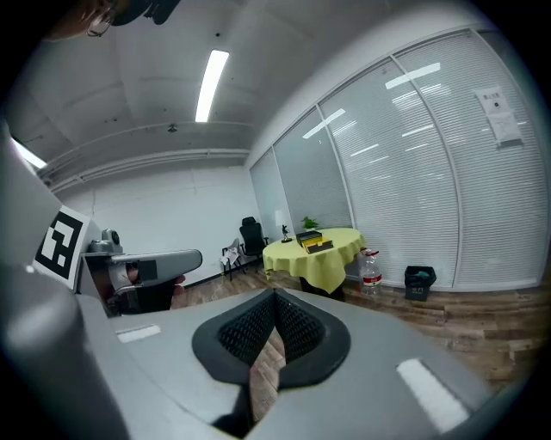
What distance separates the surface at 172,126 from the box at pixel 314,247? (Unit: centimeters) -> 275.1 cm.
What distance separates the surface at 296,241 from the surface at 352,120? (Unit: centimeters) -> 152.0 cm.
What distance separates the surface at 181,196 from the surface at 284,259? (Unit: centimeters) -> 279.9 cm.
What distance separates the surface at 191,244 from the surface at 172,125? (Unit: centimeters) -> 233.8 cm.
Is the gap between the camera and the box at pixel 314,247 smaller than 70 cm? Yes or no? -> No.
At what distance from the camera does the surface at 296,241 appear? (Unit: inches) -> 54.8 in.
